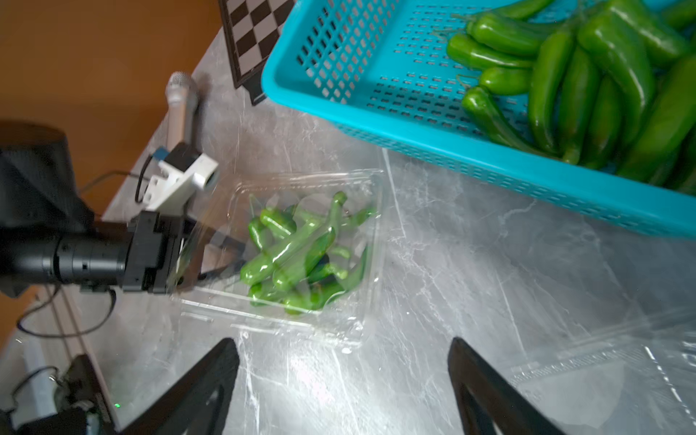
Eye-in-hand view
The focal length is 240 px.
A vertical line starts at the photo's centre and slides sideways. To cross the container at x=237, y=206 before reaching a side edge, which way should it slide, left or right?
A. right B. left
B
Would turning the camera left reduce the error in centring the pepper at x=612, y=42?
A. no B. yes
A
